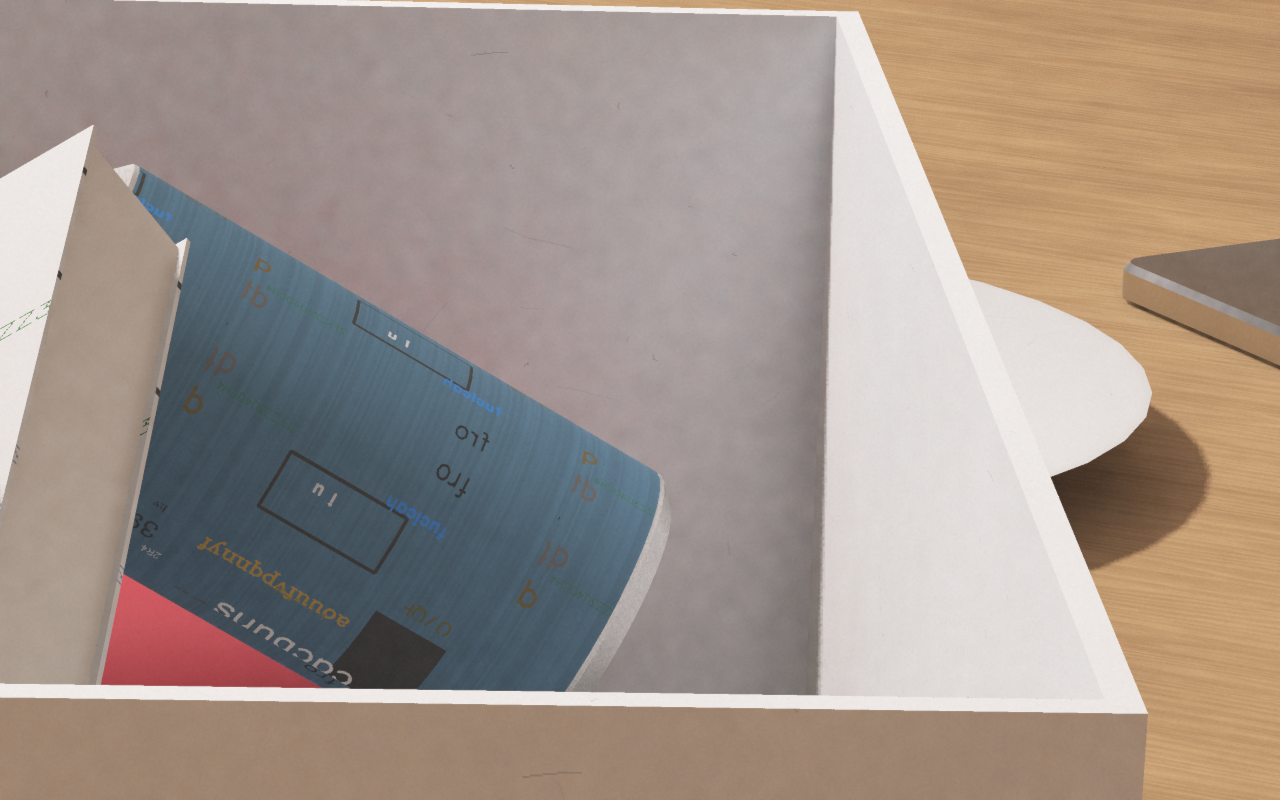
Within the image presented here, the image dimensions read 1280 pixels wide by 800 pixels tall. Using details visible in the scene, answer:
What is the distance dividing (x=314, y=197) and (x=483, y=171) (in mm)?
35

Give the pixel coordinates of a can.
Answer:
[374,488]

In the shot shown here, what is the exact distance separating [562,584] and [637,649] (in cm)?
14.6

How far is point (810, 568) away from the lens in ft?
3.387

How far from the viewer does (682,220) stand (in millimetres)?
1009

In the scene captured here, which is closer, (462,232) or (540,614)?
(540,614)

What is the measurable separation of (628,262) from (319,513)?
14.7cm

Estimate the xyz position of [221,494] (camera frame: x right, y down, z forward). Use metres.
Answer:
(-0.075, 0.017, 0.881)

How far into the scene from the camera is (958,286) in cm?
80.8

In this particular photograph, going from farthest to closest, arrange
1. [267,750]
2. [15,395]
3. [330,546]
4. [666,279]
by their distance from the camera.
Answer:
[666,279] → [330,546] → [15,395] → [267,750]

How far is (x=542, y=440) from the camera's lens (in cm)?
90.3

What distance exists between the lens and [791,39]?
39.32 inches

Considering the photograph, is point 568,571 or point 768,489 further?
point 768,489

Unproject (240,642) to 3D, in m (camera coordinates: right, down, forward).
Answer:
(-0.077, 0.047, 0.955)

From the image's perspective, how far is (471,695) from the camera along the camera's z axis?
61.9 cm

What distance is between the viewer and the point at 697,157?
3.298ft

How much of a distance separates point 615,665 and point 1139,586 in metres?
0.197

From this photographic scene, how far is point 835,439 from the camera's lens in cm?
98.5
